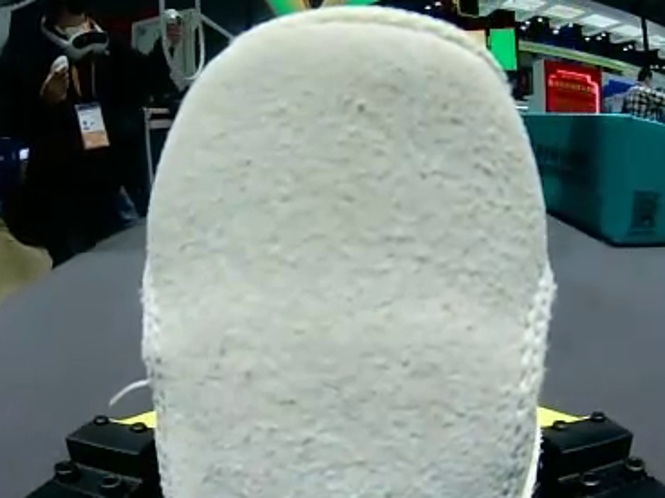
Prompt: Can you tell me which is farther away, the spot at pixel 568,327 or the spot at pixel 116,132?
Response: That would be the spot at pixel 116,132.

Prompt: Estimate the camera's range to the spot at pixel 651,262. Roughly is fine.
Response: That's 28 cm.

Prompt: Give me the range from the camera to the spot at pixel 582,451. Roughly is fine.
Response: That's 6 cm.

